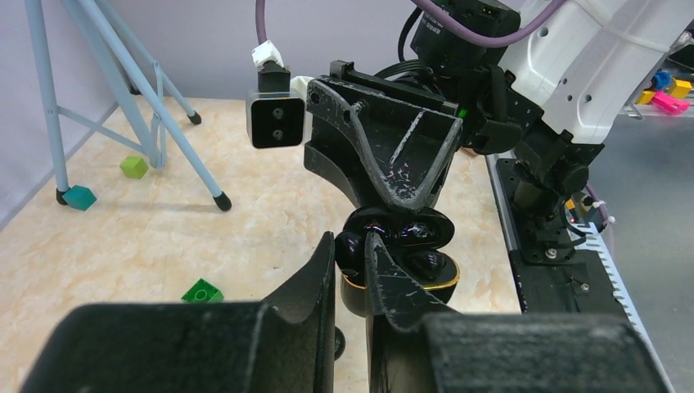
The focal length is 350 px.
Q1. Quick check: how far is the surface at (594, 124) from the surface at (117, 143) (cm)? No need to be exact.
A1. 72 centimetres.

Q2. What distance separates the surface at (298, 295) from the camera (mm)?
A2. 84 millimetres.

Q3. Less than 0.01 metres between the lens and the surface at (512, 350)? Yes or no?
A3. No.

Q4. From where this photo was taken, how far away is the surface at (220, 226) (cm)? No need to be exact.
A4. 50 centimetres.

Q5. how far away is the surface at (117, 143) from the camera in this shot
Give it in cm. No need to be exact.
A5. 62 centimetres.

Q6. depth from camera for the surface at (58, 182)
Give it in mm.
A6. 502 millimetres.

